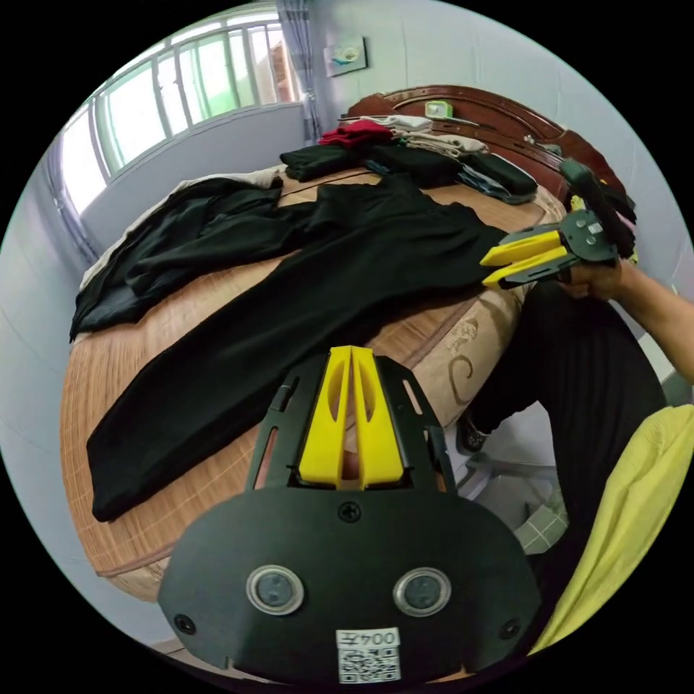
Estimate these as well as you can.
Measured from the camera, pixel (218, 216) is 58 cm away.
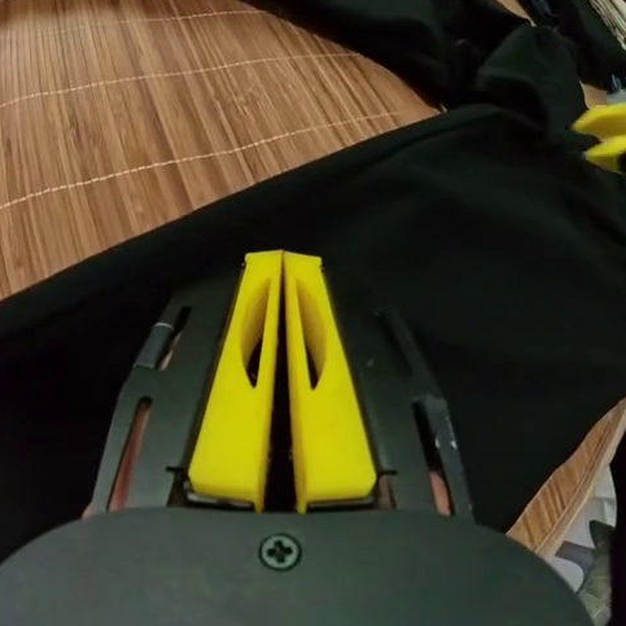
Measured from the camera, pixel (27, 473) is 13 cm away.
